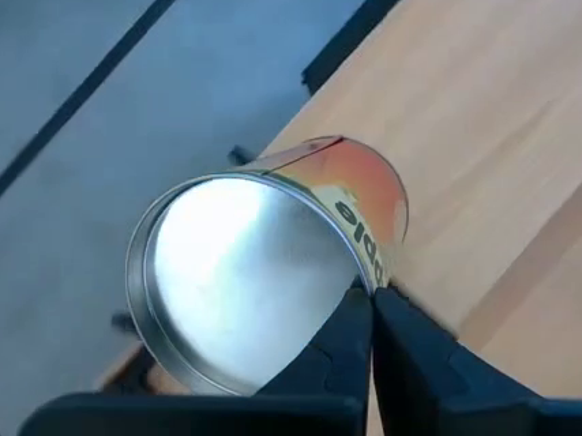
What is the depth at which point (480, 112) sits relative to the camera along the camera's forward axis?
1.037 feet

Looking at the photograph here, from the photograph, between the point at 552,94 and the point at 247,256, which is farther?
the point at 552,94

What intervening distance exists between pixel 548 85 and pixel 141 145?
155.4 cm

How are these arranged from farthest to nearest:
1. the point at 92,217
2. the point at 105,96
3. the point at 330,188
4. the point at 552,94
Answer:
the point at 105,96 > the point at 92,217 > the point at 552,94 > the point at 330,188

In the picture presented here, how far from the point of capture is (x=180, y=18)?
69.07 inches

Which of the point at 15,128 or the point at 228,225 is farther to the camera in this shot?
the point at 15,128

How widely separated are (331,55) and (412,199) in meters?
1.35

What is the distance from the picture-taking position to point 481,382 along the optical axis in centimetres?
5.9

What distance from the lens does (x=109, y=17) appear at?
185.2 cm

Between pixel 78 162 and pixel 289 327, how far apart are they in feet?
5.90

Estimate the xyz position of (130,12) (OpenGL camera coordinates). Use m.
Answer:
(-0.637, 0.817, -1.827)

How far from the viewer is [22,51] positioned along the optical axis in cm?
194.4

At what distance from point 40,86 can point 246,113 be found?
921mm

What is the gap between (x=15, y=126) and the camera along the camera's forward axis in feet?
6.10

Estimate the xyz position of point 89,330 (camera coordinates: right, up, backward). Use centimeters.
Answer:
(-68.4, -38.5, -154.3)

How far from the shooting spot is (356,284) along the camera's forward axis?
0.12m

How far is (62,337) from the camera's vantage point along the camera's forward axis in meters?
1.56

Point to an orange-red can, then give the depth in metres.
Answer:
[274,259], 0.133 metres
